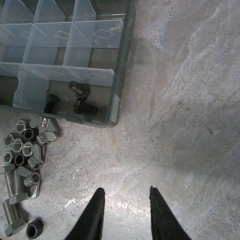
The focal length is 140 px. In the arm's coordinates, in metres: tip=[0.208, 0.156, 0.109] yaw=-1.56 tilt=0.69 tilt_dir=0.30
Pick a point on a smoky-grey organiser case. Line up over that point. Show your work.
Smoky-grey organiser case: pixel (116, 104)
Going straight down, the gripper lands at: (141, 170)
Offset right in the image ≈ -0.029 m
Offset up in the image ≈ 0.085 m
Image right, in the arm's axes = (cos(yaw), sin(yaw)) = (cos(-1.56), sin(-1.56)) = (0.011, -1.000)
Image up, in the arm's axes = (-sin(yaw), cos(yaw)) = (1.000, 0.011)
Move = offset right × image right + offset up × image up = -0.029 × (0.011, -1.000) + 0.085 × (1.000, 0.011) = (0.085, 0.030) m
Target = tip + move = (0.208, 0.156) + (0.085, 0.030) = (0.293, 0.186) m
Length of the move = √(0.085² + 0.030²) = 0.090 m
Lined up already (within 0.02 m)? 0.090 ≥ 0.02, so no
